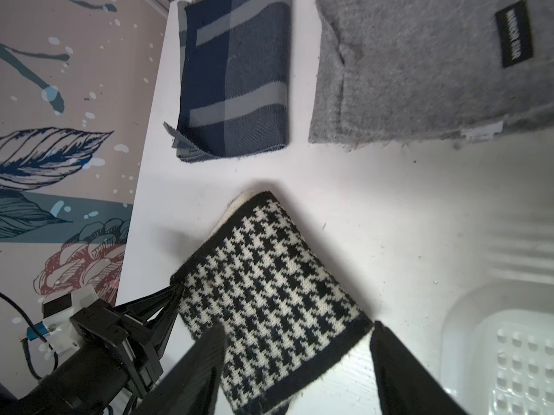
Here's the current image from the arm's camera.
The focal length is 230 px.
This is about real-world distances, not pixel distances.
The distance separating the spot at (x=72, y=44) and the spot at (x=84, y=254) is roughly 0.37 m.
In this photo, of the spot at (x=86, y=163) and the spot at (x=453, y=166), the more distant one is the spot at (x=86, y=163).
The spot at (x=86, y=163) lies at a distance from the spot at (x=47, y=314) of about 0.32 m.
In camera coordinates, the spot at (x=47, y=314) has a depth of 0.26 m.
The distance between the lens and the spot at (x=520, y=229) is 0.18 m.
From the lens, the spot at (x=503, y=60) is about 0.17 m away.
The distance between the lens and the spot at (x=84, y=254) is 0.50 m.
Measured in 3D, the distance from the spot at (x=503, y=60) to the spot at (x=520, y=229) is 0.13 m.
